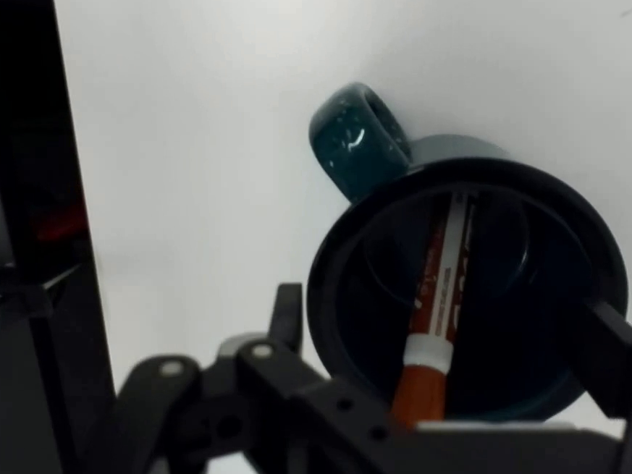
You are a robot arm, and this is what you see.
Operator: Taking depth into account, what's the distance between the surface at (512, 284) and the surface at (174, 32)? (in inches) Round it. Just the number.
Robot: 8
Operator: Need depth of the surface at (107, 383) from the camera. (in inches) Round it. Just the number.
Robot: 13
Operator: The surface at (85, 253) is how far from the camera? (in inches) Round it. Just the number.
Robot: 12
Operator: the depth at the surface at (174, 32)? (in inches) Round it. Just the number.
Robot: 10
